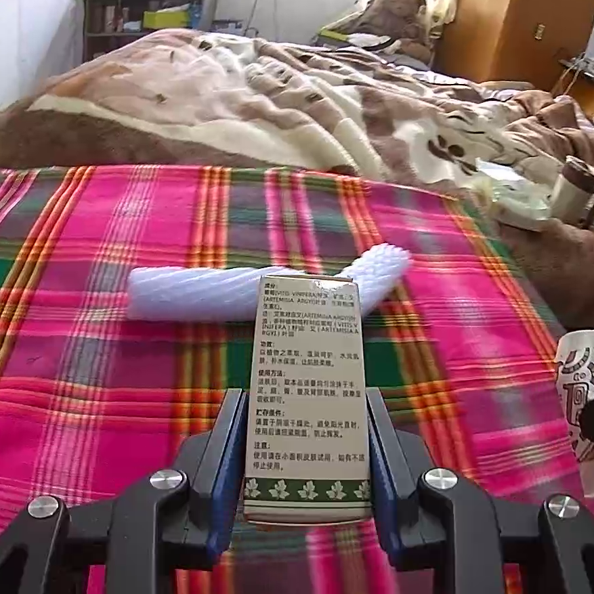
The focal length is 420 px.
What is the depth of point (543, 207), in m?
0.609
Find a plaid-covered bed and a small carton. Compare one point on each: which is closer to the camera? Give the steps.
Plaid-covered bed: at (40, 393), depth ≈ 19.6 cm
Small carton: at (309, 400), depth ≈ 10.0 cm
Depths: 10.0 < 19.6
Closer: small carton
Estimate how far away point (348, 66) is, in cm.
119.1
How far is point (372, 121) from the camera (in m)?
0.803
